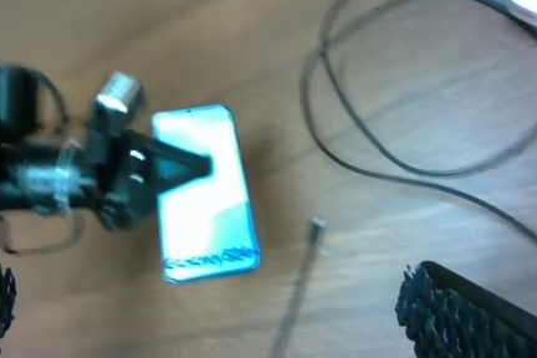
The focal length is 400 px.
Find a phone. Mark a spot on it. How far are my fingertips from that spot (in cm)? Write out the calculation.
Where the fingertips would meet: at (215, 280), depth ~ 9.5 cm
Phone: at (208, 226), depth ~ 33.1 cm
Forward = object depth - fingertip depth = 33.1 - 9.5 = 23.6 cm
Right of the fingertips ~ -0.7 cm
Down from the fingertips ~ 4.2 cm
Total distance = sqrt(forward**2 + right**2 + down**2) = sqrt(23.6**2 + (-0.7)**2 + 4.2**2) = 24.0 cm
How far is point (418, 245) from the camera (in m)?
0.384
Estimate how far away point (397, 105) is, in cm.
42.8
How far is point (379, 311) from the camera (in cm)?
38.7
